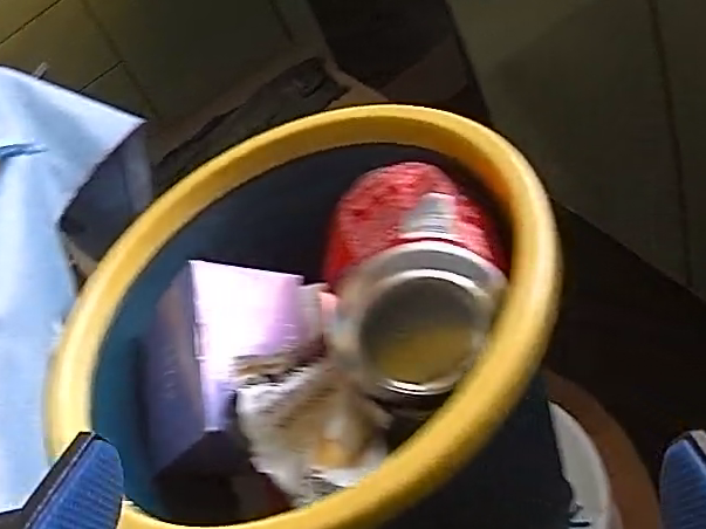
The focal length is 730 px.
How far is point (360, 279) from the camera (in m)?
0.241
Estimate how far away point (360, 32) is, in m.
1.346
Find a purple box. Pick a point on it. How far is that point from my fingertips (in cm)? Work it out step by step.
Where the fingertips would meet: pixel (394, 448), depth ~ 12.9 cm
Purple box: pixel (218, 314), depth ~ 28.9 cm
Forward = object depth - fingertip depth = 28.9 - 12.9 = 16.0 cm
Right of the fingertips ~ -7.0 cm
Down from the fingertips ~ -1.0 cm
Straight-line distance = sqrt(forward**2 + right**2 + down**2) = sqrt(16.0**2 + (-7.0)**2 + (-1.0)**2) = 17.5 cm
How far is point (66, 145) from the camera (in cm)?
50.1
